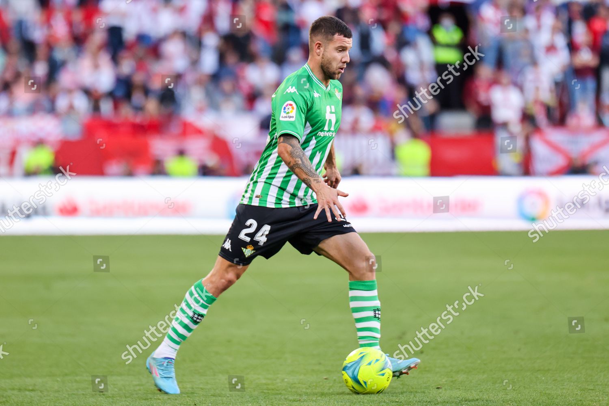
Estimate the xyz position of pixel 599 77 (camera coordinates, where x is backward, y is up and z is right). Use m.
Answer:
(-18.98, 2.94, 6.93)

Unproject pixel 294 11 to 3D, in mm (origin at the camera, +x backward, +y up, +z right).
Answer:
(-19938, 4726, -246)

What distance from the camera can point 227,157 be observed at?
647 inches

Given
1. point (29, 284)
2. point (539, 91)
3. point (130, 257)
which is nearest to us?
point (29, 284)

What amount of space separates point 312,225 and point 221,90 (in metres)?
13.4

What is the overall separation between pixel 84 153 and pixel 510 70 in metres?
9.86

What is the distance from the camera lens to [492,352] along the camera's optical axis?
6496 mm

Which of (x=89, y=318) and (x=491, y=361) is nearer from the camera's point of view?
(x=491, y=361)

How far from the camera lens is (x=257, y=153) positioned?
54.1 feet

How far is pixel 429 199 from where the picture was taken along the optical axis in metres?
15.2

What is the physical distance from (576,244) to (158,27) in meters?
11.4

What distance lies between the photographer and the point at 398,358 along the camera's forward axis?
6.23m

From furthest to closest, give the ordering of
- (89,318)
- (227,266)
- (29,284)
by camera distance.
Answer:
(29,284) → (89,318) → (227,266)

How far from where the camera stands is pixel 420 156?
54.1ft

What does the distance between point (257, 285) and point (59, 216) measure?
6270mm

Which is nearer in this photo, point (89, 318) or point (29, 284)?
point (89, 318)

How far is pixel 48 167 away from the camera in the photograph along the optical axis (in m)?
16.0

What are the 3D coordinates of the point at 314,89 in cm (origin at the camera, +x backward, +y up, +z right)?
(-521, 73, 7)

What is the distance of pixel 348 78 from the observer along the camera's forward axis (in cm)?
1850

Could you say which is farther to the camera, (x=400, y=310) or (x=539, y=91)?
(x=539, y=91)

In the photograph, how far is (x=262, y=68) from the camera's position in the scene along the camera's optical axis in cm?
1894

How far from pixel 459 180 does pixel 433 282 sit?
5.76 meters

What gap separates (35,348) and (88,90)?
1286 cm
